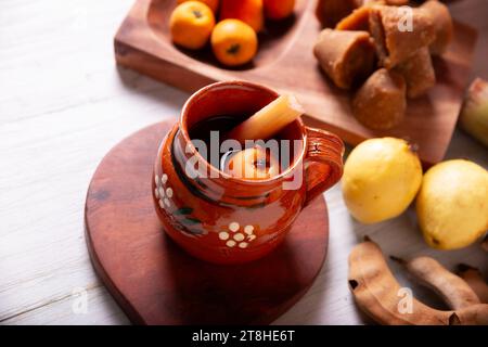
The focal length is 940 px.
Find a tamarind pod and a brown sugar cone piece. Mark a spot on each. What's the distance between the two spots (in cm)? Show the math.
Tamarind pod: at (441, 282), depth ≈ 61.6 cm
Brown sugar cone piece: at (399, 34), depth ≈ 66.2 cm
Difference across the image ≈ 17.1 cm
Depth difference = 66.2 − 61.6 = 4.6 cm
Straight-line distance = √(difference across the image² + depth difference²) = √(17.1² + 4.6²) = 17.7 cm
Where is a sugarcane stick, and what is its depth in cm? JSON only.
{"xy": [268, 119], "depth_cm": 54.2}
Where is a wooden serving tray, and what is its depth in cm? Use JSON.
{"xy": [176, 271], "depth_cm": 58.7}
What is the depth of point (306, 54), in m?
0.709
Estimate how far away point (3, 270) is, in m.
0.599
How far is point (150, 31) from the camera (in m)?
0.689
